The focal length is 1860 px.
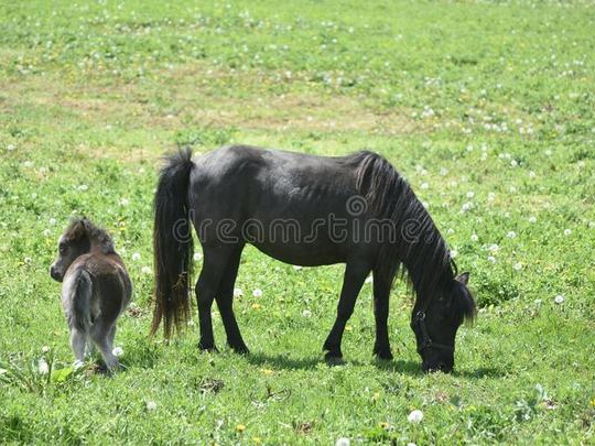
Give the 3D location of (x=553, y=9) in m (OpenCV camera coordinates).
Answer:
(9.24, -7.71, 66.98)

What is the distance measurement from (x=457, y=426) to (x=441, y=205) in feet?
49.6

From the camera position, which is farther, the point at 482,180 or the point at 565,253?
the point at 482,180

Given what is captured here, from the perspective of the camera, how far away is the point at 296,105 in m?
44.6

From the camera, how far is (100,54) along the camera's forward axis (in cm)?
4979

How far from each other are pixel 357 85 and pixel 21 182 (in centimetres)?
1810

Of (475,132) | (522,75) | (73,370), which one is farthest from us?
(522,75)

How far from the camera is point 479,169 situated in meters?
34.5

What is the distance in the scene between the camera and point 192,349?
18.8 metres

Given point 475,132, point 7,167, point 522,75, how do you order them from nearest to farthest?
point 7,167 < point 475,132 < point 522,75

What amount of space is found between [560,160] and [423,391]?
19.2 m

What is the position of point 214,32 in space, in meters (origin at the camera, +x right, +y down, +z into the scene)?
(-2.46, -5.63, 54.85)

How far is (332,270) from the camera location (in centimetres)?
2505

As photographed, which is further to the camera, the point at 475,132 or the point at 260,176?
the point at 475,132

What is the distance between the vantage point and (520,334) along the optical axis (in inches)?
826

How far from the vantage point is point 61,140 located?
36.8 m

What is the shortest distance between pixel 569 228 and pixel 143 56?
24838 mm

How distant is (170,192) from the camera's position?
63.7 feet

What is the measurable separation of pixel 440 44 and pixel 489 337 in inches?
1342

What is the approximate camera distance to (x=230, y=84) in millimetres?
46910

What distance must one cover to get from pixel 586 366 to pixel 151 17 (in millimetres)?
39343

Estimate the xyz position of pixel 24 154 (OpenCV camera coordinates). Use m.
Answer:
(-4.99, -1.25, 34.01)

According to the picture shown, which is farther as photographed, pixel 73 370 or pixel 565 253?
pixel 565 253
